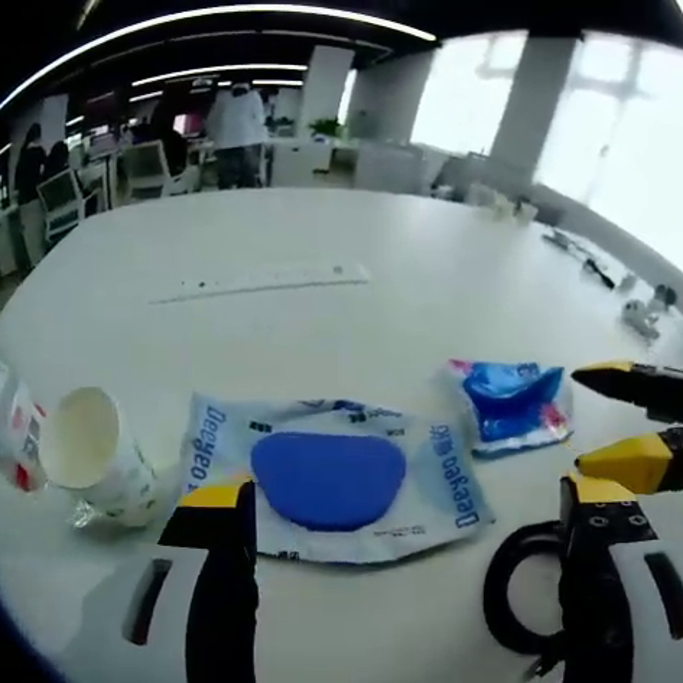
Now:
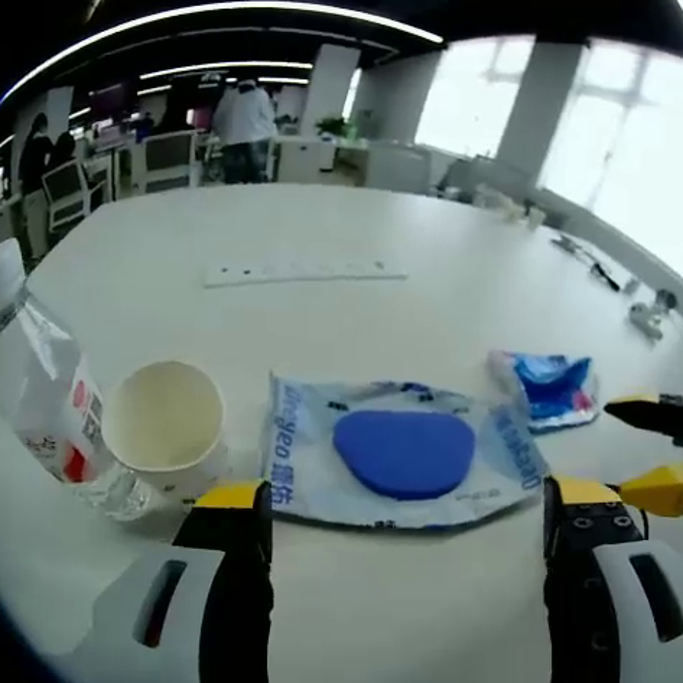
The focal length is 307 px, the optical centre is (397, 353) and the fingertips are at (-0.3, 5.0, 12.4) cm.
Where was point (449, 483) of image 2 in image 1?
[369, 515]
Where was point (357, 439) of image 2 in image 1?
[274, 464]
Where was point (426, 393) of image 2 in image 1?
[358, 413]
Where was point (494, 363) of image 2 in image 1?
[445, 375]
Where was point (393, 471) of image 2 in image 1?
[308, 499]
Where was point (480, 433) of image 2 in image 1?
[413, 460]
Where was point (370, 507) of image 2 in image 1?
[280, 535]
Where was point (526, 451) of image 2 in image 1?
[464, 482]
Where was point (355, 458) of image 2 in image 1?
[270, 484]
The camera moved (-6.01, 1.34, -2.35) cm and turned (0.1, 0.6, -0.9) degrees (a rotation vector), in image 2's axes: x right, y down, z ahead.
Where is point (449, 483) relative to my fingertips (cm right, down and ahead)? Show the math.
In image 1: (369, 515)
Lens distortion: too large to triangulate
Estimated depth ≈ 20.2 cm
Right of the camera ≈ 3.7 cm
Down from the camera ≈ 9.2 cm
From the fingertips = (right, down, depth) - fingertips = (3.7, 9.2, 20.2) - (-0.3, 5.0, 12.4) = (4.0, 4.2, 7.8) cm
Between the fingers? no
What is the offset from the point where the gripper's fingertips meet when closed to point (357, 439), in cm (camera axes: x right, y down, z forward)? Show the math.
In image 1: (274, 464)
Lens distortion: too large to triangulate
Estimated depth ≈ 21.2 cm
Right of the camera ≈ -2.9 cm
Down from the camera ≈ 6.2 cm
From the fingertips = (right, down, depth) - fingertips = (-2.9, 6.2, 21.2) - (-0.3, 5.0, 12.4) = (-2.6, 1.2, 8.8) cm
Between the fingers? no
